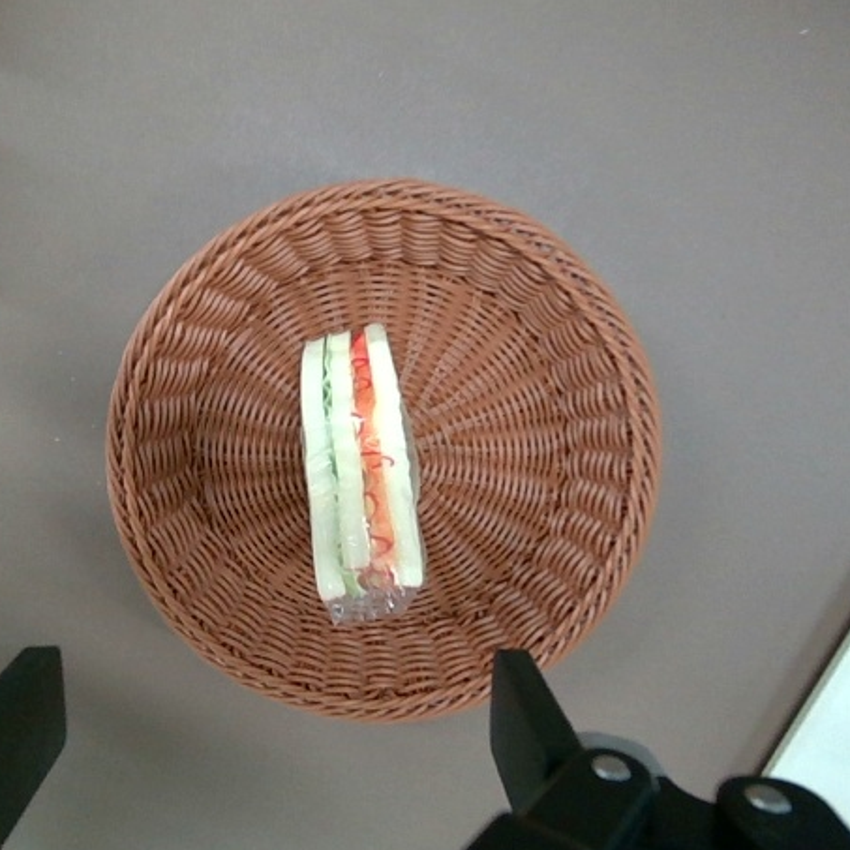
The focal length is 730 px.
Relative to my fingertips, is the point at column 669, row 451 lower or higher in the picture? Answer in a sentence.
In the picture, the point at column 669, row 451 appears higher than the fingertips.
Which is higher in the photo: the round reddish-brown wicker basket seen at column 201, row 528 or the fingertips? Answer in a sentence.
The round reddish-brown wicker basket seen at column 201, row 528 is higher in the photo.
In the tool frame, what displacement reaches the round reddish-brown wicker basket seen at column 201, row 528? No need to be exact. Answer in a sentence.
Move 7 cm to the left, 5 cm down and 26 cm forward.
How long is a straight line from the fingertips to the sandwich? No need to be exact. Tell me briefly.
Around 19 cm to the sandwich.
